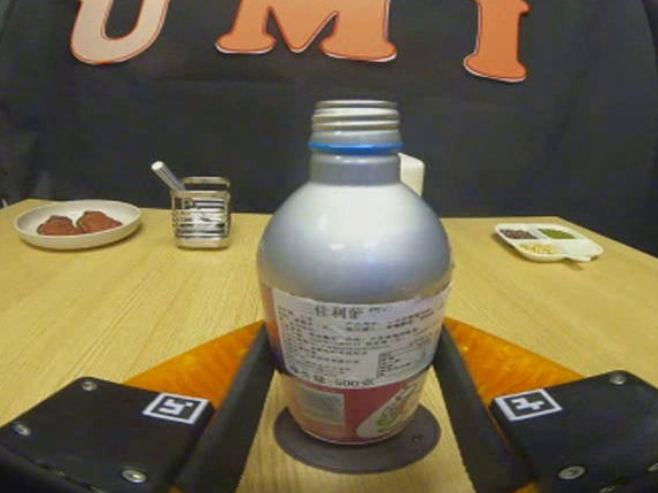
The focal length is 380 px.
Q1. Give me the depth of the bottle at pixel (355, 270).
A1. approx. 0.097 metres

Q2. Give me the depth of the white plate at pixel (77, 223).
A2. approx. 0.483 metres

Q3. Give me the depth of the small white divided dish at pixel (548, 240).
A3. approx. 0.561 metres

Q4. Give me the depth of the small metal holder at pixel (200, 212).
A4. approx. 0.481 metres

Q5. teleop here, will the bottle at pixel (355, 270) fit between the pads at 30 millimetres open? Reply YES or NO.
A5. NO

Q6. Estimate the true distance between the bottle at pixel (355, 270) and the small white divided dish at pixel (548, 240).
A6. approx. 0.582 metres

